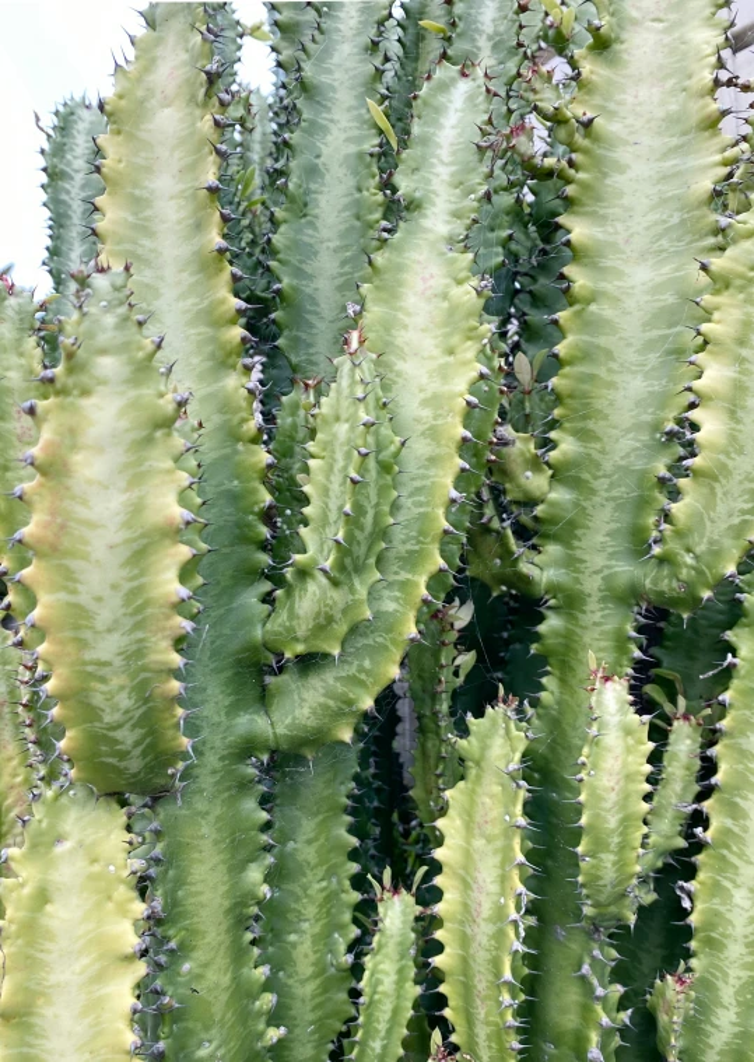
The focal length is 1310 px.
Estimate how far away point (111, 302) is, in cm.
61.0
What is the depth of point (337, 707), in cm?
67.7
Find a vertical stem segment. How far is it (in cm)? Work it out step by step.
Location: (416, 395)
Edge pixels: (343, 736), (472, 70)
Apparent size = sqrt((472 - 343)**2 + (736 - 70)**2) = 678 px
Actual size ~ 37.0 cm
Depth = focal length * actual size / apparent size = 1310 * 37.0 / 678 = 71.5 cm
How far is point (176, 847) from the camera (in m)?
0.668
